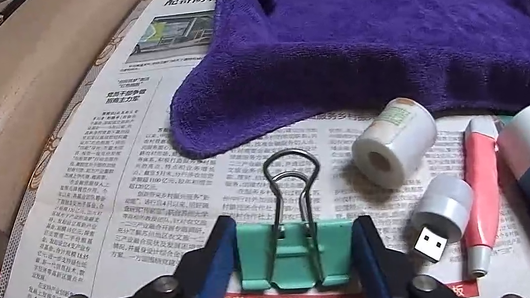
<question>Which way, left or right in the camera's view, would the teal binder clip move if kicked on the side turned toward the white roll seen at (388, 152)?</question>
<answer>left</answer>
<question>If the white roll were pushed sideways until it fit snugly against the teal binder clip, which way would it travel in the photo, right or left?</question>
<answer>left</answer>
